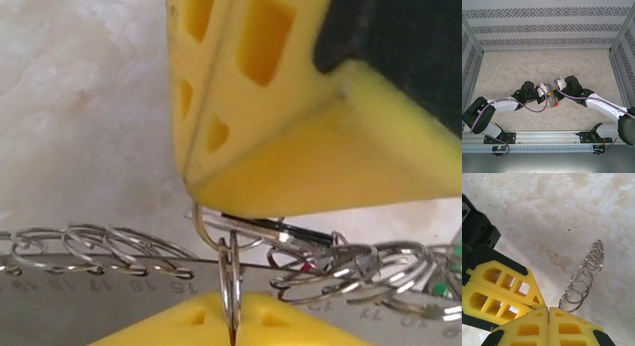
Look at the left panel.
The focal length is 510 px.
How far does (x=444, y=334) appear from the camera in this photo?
11.3 cm

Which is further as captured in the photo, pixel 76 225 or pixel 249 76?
pixel 76 225

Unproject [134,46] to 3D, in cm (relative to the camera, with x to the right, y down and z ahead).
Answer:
(-6.2, -8.1, 31.7)

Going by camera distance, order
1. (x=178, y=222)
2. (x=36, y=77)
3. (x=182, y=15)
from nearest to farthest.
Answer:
(x=182, y=15)
(x=178, y=222)
(x=36, y=77)

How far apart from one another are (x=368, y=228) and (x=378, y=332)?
0.399ft

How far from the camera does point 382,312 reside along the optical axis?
0.111 m

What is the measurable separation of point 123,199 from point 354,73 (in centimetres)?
21.7

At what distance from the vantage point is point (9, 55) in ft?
1.056

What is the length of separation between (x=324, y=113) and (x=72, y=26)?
0.323 meters

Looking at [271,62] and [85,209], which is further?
[85,209]

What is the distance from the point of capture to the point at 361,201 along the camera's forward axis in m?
0.068

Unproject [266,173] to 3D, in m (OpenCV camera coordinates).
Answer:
(0.004, 0.000, 0.063)

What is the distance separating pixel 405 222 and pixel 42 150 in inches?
7.43

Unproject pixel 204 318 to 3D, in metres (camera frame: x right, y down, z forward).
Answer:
(-0.004, 0.024, 0.084)

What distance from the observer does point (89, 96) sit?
0.964ft

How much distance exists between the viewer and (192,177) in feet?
0.242

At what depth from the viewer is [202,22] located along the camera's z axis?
78 millimetres

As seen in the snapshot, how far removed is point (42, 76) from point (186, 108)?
260mm

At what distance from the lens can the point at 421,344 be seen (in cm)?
11.5

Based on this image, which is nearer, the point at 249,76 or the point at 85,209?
the point at 249,76

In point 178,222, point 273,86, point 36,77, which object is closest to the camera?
point 273,86

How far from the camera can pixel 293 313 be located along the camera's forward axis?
8.4cm

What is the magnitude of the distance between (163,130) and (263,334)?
20.8cm
